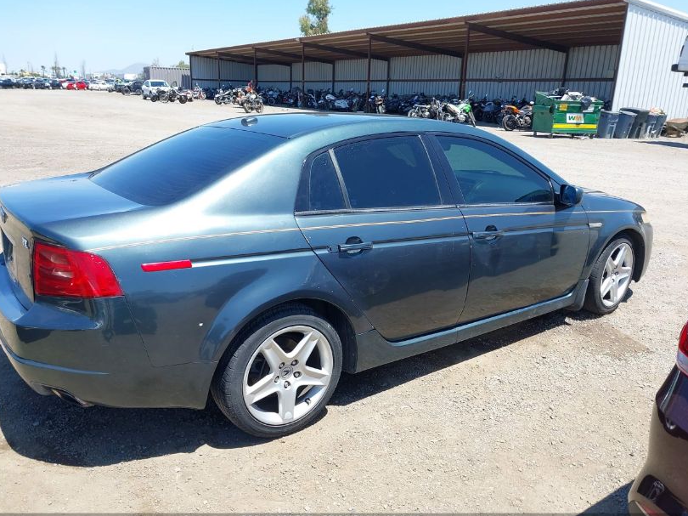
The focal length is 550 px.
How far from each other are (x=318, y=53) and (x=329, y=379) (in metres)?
43.2

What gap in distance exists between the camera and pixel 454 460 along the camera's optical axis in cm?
279

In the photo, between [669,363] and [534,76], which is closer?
[669,363]

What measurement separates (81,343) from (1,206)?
119 cm

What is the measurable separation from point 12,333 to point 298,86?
51.1m

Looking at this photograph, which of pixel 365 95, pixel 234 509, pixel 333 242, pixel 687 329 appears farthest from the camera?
pixel 365 95

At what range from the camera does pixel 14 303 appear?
260 cm

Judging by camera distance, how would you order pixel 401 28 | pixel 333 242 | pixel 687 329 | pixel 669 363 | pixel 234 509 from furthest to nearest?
pixel 401 28 > pixel 669 363 > pixel 333 242 > pixel 234 509 > pixel 687 329

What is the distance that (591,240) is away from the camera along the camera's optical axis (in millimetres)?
4136

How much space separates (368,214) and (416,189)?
434 mm

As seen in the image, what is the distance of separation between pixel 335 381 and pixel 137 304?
1180mm

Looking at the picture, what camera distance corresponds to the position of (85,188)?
123 inches

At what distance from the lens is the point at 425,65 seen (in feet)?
124

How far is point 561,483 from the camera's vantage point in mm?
2665

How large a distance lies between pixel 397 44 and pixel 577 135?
1474cm

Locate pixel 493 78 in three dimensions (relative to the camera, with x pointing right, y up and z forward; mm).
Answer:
(9150, 10944, 33893)

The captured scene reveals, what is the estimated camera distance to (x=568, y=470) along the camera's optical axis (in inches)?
109

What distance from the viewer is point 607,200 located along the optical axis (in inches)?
171

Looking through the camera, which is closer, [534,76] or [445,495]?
[445,495]

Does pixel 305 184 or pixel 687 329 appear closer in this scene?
pixel 687 329

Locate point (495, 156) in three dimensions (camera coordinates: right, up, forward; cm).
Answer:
(103, 69, 379)

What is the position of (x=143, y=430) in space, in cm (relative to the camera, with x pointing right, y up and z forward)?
(-106, -92, 293)

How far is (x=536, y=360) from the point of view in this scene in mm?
3858
